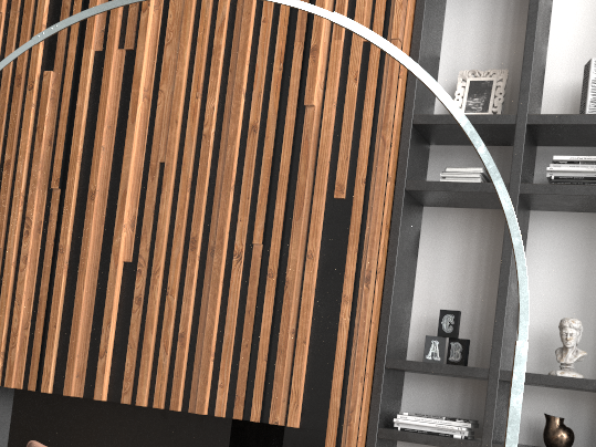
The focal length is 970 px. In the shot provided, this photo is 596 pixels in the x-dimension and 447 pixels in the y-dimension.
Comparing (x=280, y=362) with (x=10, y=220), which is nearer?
(x=280, y=362)

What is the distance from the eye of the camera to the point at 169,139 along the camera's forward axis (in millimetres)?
4349

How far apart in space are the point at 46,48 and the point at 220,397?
6.32 feet

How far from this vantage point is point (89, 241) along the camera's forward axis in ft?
14.4

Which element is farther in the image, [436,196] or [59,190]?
[59,190]

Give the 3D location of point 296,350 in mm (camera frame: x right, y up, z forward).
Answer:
(-5, -520, 3946)

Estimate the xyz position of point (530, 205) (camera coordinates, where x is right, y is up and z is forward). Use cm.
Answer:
(96, 7, 413)

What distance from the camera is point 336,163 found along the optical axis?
4076 mm

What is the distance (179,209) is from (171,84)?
0.58m

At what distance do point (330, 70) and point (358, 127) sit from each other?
28 cm

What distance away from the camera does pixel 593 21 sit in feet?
14.1

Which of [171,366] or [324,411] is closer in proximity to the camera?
[324,411]

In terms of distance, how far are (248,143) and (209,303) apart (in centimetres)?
71

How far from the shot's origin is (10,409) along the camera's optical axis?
195 inches

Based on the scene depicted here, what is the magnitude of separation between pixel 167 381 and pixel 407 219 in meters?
1.25

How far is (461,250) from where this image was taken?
170 inches

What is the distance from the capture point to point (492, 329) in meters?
4.20

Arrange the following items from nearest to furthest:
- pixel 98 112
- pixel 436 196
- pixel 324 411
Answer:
pixel 324 411, pixel 436 196, pixel 98 112

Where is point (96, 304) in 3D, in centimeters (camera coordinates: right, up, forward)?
(-92, -37, 436)

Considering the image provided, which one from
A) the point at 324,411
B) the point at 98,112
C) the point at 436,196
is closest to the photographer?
the point at 324,411

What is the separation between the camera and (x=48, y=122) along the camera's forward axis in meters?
4.63

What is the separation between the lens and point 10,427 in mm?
4930

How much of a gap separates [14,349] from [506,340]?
7.33ft
